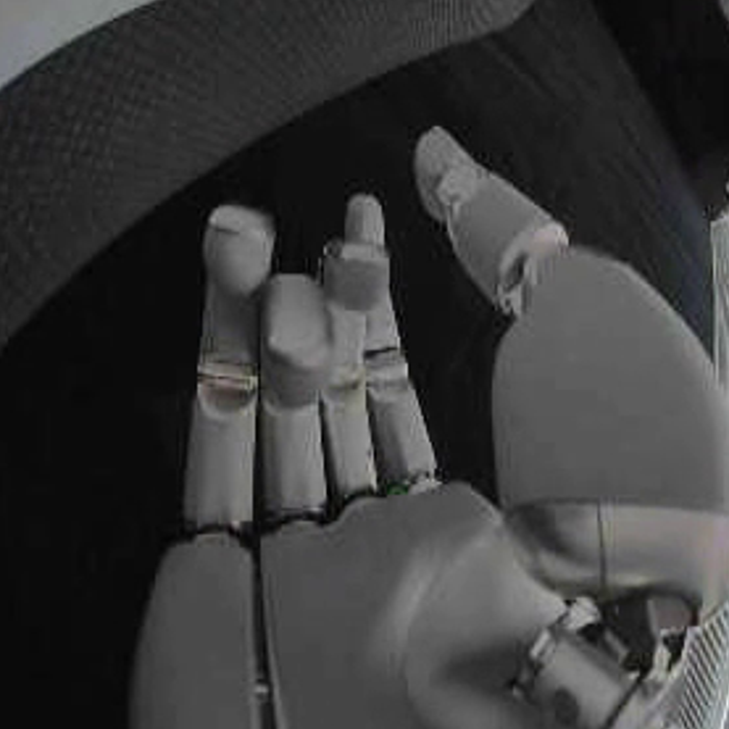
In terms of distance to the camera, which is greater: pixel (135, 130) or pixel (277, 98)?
pixel (277, 98)
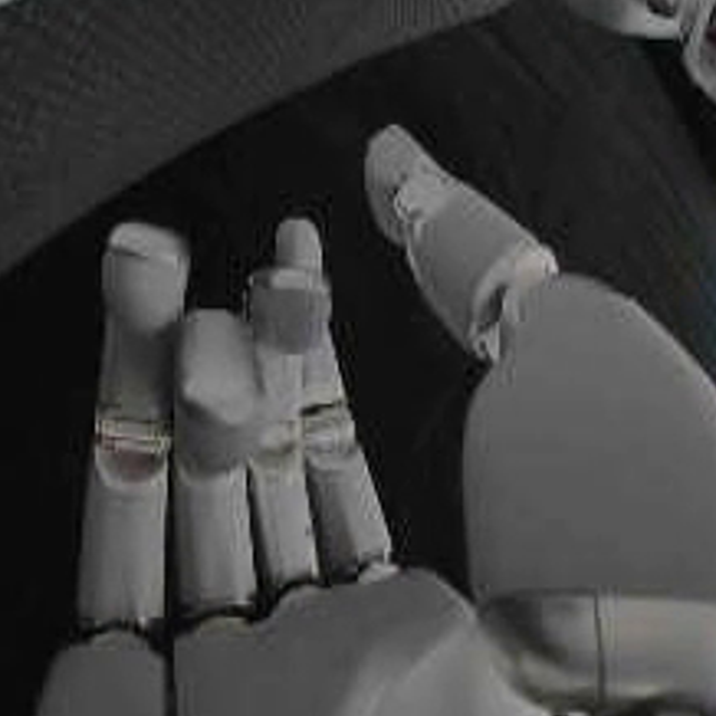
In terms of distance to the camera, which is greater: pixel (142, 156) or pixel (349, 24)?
pixel (349, 24)
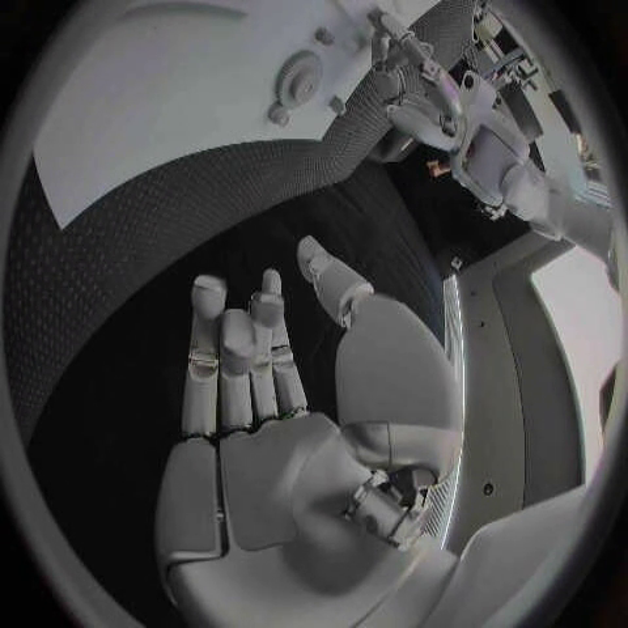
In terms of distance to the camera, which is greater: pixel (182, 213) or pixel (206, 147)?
pixel (182, 213)
